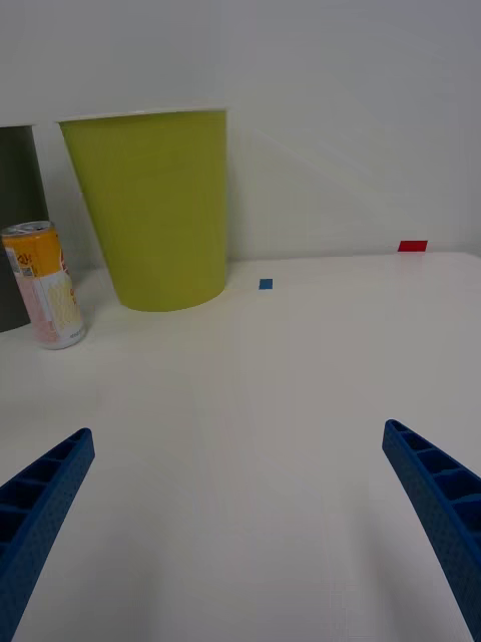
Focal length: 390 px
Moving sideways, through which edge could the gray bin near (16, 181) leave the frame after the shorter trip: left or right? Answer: Left.
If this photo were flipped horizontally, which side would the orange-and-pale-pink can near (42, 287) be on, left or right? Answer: Right.
